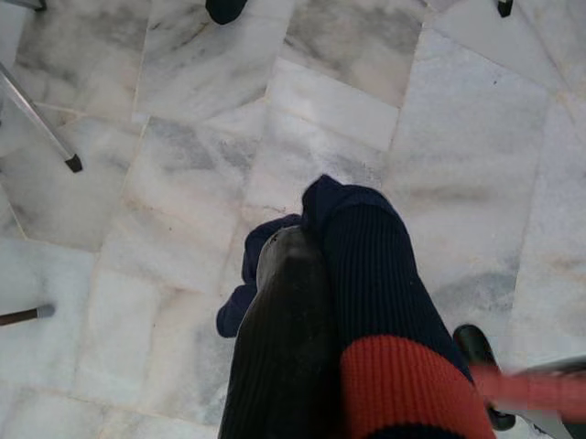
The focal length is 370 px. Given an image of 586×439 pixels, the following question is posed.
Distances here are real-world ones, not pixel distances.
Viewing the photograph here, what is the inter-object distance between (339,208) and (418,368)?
1.39 inches

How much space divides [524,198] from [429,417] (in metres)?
0.873

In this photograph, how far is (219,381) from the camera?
2.325 feet

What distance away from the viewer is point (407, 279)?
66 millimetres

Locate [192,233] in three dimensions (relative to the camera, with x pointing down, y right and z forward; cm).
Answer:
(3.5, -21.3, 75.7)

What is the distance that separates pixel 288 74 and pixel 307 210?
0.802 metres

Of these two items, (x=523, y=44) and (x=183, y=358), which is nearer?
(x=183, y=358)

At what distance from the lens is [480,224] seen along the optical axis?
77.7cm

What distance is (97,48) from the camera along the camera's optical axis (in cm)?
85.5

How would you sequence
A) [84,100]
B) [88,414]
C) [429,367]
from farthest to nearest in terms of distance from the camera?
1. [84,100]
2. [88,414]
3. [429,367]

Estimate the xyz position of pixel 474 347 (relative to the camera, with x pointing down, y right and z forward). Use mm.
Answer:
(245, 334, 687)

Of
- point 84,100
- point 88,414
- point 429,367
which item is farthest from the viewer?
point 84,100

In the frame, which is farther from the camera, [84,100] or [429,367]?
[84,100]

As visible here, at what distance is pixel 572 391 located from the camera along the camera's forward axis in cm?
16.1

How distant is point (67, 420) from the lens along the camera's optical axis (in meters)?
0.695

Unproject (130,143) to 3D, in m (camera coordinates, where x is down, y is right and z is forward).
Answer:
(-0.160, -0.361, 0.800)

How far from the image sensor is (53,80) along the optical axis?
84.1 centimetres

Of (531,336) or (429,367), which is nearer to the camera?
(429,367)

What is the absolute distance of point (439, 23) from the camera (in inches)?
33.84

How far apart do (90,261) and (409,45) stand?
84.1 centimetres

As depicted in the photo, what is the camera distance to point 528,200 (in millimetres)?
787

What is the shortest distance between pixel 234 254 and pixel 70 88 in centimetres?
54.2

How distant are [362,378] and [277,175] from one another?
0.733 m
